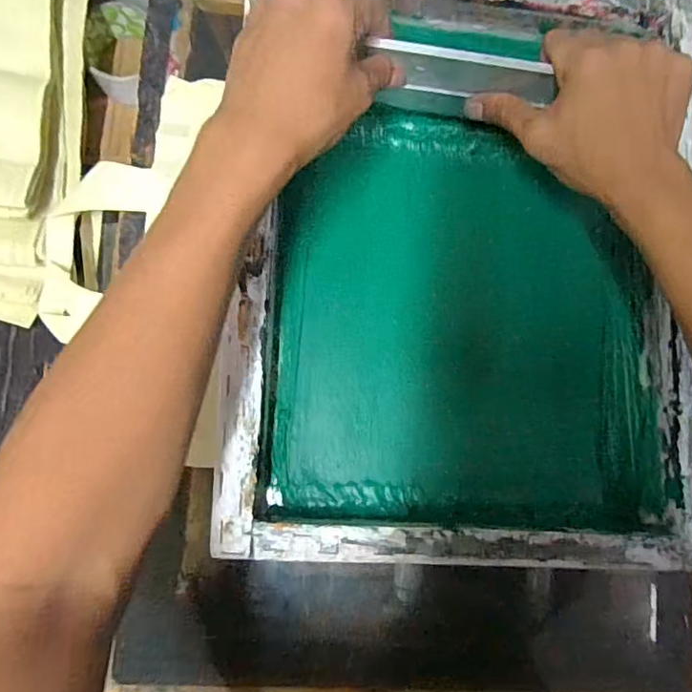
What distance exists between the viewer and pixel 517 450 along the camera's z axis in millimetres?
407

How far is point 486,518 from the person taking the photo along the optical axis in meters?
0.39

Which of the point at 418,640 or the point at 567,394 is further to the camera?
the point at 418,640

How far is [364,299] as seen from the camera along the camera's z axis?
42.5 cm

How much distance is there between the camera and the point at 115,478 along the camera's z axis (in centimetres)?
25.0

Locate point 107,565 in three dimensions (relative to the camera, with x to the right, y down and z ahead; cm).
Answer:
(-10.4, 9.6, 24.7)

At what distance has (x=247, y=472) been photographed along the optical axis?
1.196ft

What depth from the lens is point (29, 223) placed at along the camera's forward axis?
533 mm

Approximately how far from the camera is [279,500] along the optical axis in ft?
1.29

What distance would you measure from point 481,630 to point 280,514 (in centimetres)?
21.9

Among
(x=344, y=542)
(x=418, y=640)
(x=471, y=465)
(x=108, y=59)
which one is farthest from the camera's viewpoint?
(x=108, y=59)

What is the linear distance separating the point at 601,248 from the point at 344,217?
0.21 metres

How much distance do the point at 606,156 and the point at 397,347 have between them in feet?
0.65

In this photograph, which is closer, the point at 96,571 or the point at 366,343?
the point at 96,571

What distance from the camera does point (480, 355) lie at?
0.42 meters

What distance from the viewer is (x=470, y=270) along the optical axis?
0.43 metres

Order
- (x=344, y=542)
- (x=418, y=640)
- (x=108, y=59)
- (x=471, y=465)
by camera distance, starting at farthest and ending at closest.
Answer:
(x=108, y=59) > (x=418, y=640) > (x=471, y=465) > (x=344, y=542)

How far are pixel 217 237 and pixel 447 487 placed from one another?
248 millimetres

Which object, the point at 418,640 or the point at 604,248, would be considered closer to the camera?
the point at 604,248

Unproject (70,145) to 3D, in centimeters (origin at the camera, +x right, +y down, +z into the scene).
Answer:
(-27.1, -19.9, 56.6)

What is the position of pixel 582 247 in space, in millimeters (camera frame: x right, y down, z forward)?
(192, -80, 421)

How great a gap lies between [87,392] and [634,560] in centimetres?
36.0

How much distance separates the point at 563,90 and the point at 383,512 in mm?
311
